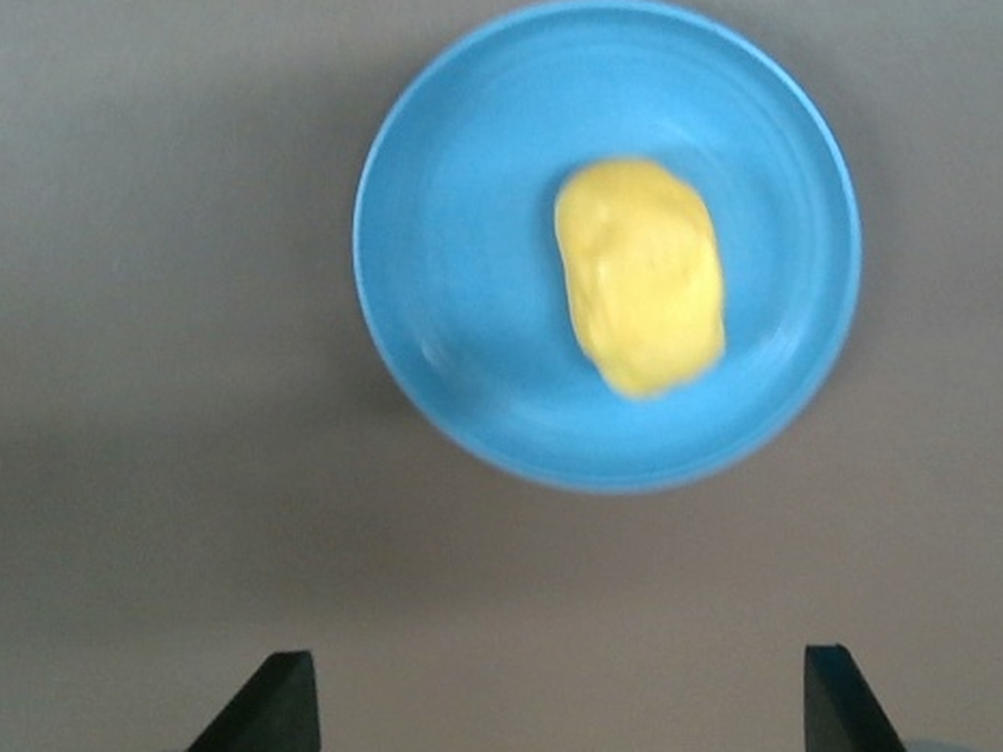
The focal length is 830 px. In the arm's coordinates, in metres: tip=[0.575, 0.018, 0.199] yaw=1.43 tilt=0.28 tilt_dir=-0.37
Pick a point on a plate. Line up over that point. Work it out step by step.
Plate: at (564, 84)
Spot straight below the gripper: (609, 363)
Error right in the image ≈ -0.019 m
Error up in the image ≈ 0.095 m
Image right, in the arm's axes = (cos(yaw), sin(yaw)) = (cos(1.43), sin(1.43)) = (0.140, 0.990)
Image up, in the arm's axes = (-sin(yaw), cos(yaw)) = (-0.990, 0.140)
Move = error right × image right + error up × image up = -0.019 × (0.140, 0.990) + 0.095 × (-0.990, 0.140) = (-0.097, -0.006) m
Target = tip + move = (0.575, 0.018) + (-0.097, -0.006) = (0.478, 0.012) m
Distance to move = √((-0.097)² + (-0.006)²) = 0.097 m
Lined up to begin with (within 0.02 m)? 0.097 ≥ 0.02, so no
